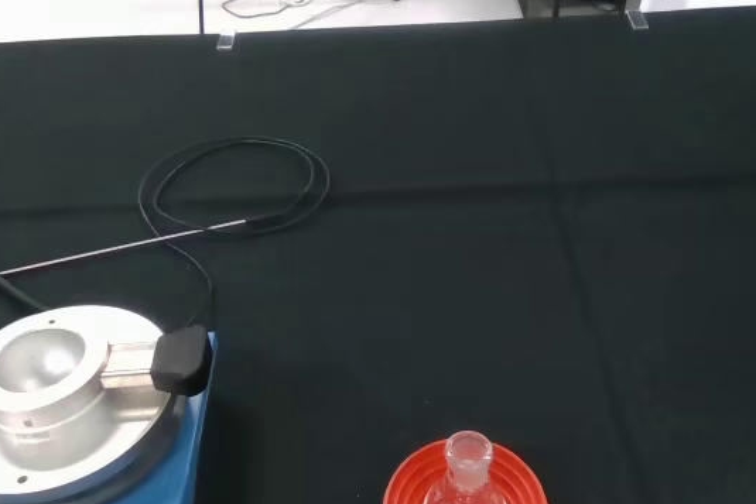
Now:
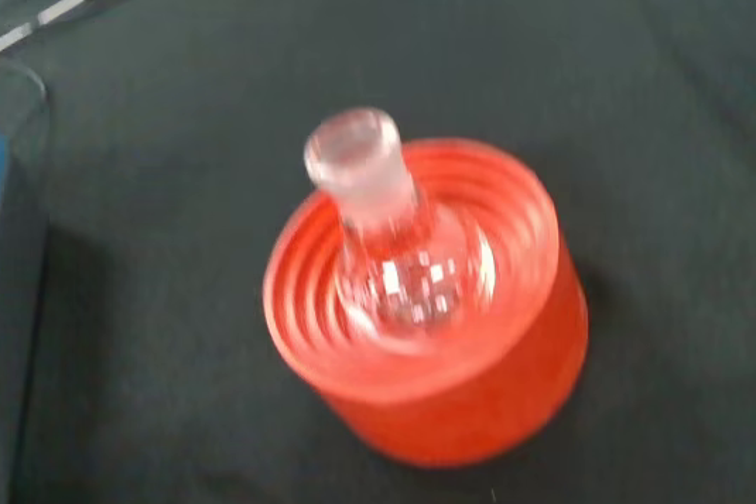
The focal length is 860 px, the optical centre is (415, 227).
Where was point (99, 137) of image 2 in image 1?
[248, 336]
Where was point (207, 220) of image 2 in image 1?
[318, 424]
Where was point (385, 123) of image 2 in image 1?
[487, 444]
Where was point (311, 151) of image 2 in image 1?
[450, 446]
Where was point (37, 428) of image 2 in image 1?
out of view
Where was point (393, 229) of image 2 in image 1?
[469, 495]
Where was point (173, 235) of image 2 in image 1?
[295, 426]
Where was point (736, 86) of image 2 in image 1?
[646, 454]
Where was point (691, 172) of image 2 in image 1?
[612, 498]
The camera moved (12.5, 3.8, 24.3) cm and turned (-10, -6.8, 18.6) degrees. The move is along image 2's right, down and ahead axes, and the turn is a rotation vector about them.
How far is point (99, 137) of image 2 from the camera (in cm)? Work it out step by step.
Same point in image 1: (248, 336)
Lens distortion: small
Without the rotation = (248, 336) rotated by (10, 6.8, -18.6) degrees = (370, 217)
Parallax in x = 370 - 99 = 271 px
Pixels from centre = 370 - 415 = -45 px
Depth = (focal length * move right - pixels from centre * move ahead) / parallax = (860 * 12.5 - (-45) * 24.3) / 271 = (10750 - (-1093.5)) / 271 = 11843.5 / 271 = 43.7 cm
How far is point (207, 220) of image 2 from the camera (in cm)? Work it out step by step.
Same point in image 1: (318, 424)
Lens distortion: small
Without the rotation = (318, 424) rotated by (10, 6.8, -18.6) degrees = (462, 276)
Parallax in x = 462 - 207 = 255 px
Pixels from centre = 462 - 415 = 47 px
Depth = (focal length * move right - pixels from centre * move ahead) / parallax = (860 * 12.5 - 47 * 24.3) / 255 = (10750 - 1142.1) / 255 = 9607.9 / 255 = 37.7 cm
